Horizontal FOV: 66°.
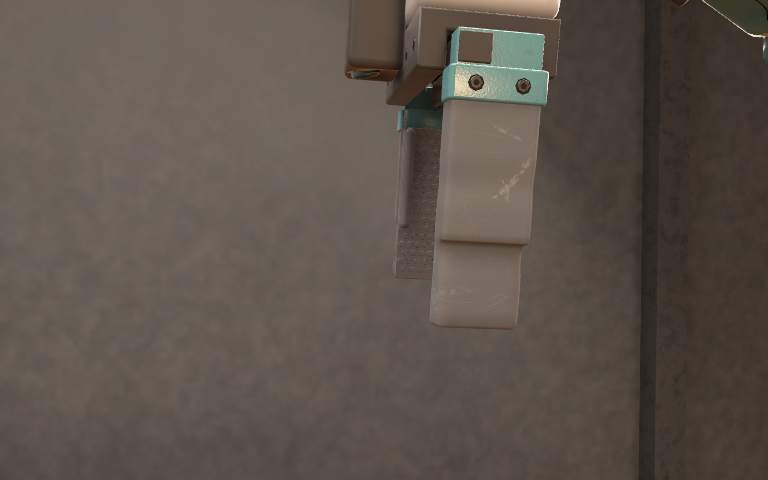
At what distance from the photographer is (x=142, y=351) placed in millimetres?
1831

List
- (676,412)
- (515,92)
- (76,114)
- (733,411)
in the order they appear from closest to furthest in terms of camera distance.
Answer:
(515,92)
(76,114)
(676,412)
(733,411)

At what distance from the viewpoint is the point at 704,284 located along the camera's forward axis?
2.215 m

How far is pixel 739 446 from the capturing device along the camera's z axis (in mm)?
2270

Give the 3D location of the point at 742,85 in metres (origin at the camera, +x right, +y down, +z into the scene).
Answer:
(1.332, -0.574, 2.217)

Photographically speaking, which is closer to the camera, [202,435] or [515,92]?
[515,92]

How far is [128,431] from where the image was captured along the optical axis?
1832 millimetres

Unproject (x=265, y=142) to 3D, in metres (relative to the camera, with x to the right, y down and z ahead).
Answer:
(-0.374, -0.308, 1.882)

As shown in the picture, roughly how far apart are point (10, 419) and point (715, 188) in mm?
2482

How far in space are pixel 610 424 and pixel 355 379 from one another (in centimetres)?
95.6

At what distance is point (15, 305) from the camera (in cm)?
175.7

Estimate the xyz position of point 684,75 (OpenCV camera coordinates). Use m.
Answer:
(1.041, -0.570, 2.066)

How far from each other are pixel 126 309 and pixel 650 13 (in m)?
2.013

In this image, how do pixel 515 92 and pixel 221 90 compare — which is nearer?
pixel 515 92

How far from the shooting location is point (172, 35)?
5.959 feet

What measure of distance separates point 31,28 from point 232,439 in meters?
1.373

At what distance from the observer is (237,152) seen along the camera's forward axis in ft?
6.123

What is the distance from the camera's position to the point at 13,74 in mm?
1734

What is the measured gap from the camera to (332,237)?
1.935m

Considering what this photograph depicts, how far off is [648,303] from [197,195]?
1.585 m

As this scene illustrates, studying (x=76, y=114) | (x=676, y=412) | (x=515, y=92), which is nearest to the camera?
(x=515, y=92)

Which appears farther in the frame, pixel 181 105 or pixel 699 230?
pixel 699 230

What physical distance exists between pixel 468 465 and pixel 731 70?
5.662 ft
